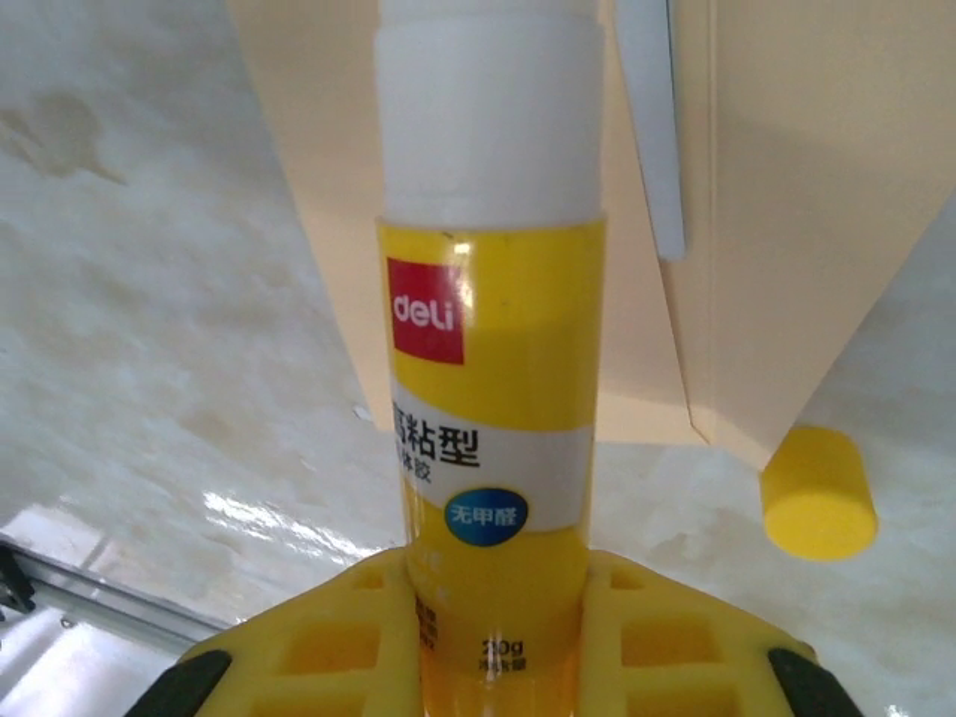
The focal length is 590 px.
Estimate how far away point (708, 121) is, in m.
0.12
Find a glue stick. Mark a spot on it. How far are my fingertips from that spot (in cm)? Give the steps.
Where the fingertips would meet: at (482, 586), depth: about 9.3 cm
Glue stick: at (489, 82), depth: about 5.1 cm
Forward = object depth - fingertip depth = 5.1 - 9.3 = -4.2 cm
Right of the fingertips: about 0.0 cm
Down from the fingertips: about -6.0 cm
Distance = sqrt(forward^2 + right^2 + down^2) = sqrt((-4.2)^2 + 0.0^2 + (-6.0)^2) = 7.3 cm
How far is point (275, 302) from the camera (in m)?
0.19
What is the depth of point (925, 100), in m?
0.11
